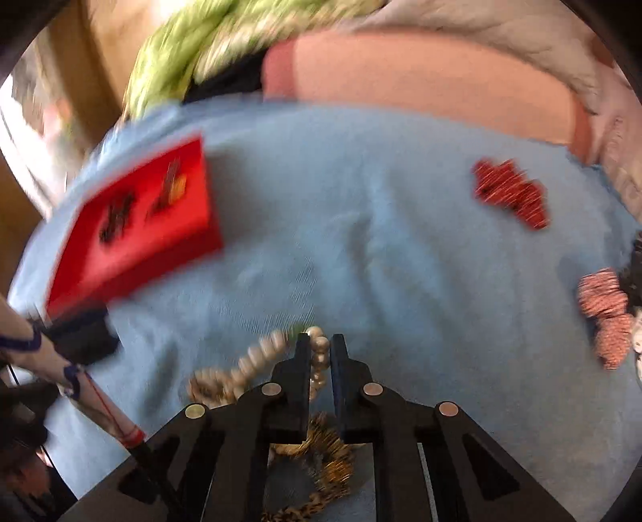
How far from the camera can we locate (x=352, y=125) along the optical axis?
308mm

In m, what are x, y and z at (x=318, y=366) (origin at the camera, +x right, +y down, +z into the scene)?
(0.001, 0.044, 0.115)

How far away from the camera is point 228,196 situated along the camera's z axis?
239 millimetres

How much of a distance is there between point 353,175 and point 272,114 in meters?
0.258

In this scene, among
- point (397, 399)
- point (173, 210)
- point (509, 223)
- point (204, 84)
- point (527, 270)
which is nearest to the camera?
point (397, 399)

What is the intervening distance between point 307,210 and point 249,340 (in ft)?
0.405

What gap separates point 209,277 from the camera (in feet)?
0.601

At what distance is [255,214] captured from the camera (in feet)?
0.715

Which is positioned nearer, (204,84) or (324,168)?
(324,168)

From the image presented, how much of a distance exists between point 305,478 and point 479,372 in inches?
4.80

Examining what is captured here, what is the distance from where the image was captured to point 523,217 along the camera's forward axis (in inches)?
6.81

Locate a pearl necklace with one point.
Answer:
(257, 357)

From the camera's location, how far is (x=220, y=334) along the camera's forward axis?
15.5cm

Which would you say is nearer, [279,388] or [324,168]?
[279,388]

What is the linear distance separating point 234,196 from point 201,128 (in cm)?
27.1

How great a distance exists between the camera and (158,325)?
0.529 ft

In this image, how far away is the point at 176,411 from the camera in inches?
4.88

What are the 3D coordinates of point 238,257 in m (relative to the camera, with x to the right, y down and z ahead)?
(-0.063, -0.015, 0.191)
